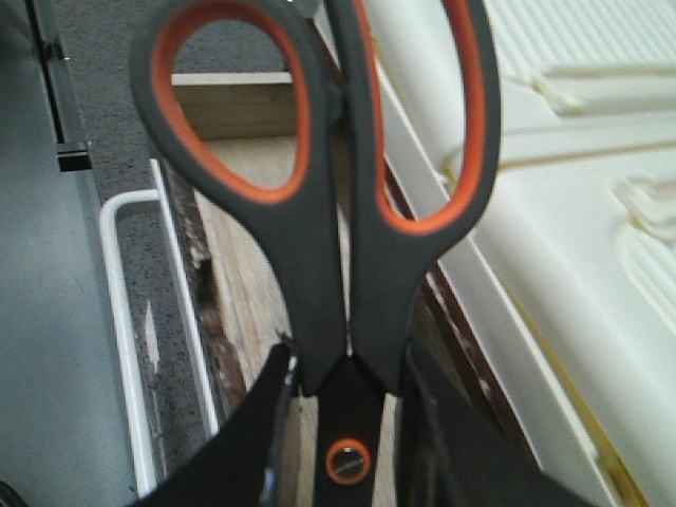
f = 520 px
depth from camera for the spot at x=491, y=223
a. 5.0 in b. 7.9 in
b
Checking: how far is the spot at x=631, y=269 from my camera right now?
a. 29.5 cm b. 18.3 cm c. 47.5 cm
b
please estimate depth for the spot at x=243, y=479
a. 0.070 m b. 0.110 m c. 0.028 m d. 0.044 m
a
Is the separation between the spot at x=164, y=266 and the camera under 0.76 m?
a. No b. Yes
b
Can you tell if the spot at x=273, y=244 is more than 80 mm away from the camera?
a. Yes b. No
a
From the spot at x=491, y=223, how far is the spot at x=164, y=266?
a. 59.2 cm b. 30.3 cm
b
